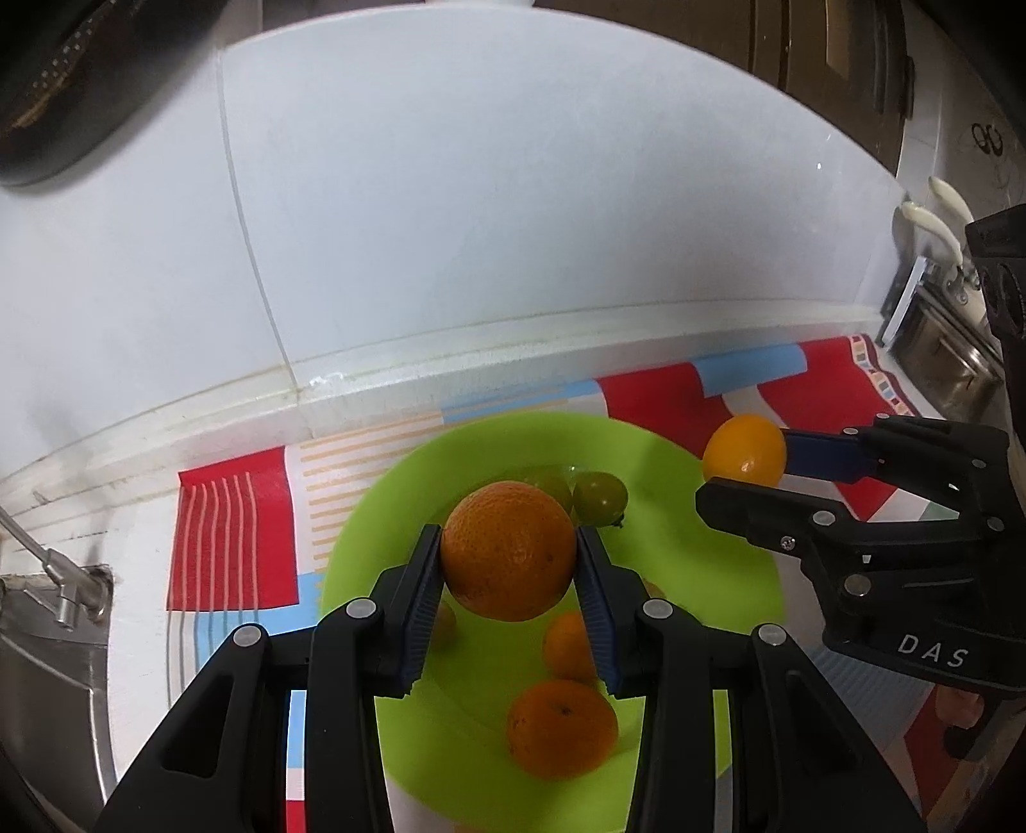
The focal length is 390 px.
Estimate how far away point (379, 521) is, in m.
0.182
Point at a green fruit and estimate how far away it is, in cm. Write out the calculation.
Location: (600, 496)
Edge pixels: (572, 499), (628, 499)
Span in the image = 628 - 572 = 56 px
Real span ≈ 2.8 cm
Distance = focal length * real span / span in the image = 390 * 2.8 / 56 = 19.5 cm
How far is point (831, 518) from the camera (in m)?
0.075
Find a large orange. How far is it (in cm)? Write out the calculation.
Location: (507, 539)
Edge pixels: (440, 551), (575, 551)
Span in the image = 575 - 440 = 135 px
Real span ≈ 3.5 cm
Distance = focal length * real span / span in the image = 390 * 3.5 / 135 = 10.1 cm
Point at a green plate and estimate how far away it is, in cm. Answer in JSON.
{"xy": [443, 739], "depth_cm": 11.9}
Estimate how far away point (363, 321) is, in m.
0.200
